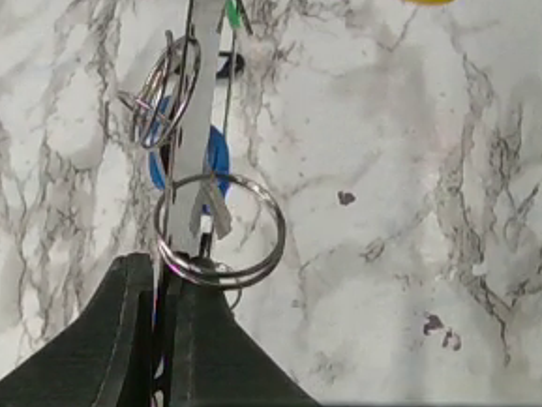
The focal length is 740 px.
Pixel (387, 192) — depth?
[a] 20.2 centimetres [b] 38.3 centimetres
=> [b]
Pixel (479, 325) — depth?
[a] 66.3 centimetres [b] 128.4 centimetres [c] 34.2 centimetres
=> [c]
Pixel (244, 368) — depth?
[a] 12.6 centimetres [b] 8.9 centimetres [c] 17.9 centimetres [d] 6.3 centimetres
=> [b]
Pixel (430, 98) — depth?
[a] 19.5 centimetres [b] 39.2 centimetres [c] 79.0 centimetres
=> [b]
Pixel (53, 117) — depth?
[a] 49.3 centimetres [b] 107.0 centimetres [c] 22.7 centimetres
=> [a]
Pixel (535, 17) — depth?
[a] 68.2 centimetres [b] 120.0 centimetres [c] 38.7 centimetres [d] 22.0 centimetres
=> [c]
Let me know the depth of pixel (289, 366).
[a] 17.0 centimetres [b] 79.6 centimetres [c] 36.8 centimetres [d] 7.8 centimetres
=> [c]
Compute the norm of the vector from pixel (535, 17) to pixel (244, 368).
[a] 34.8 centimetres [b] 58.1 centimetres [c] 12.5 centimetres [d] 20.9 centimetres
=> [a]
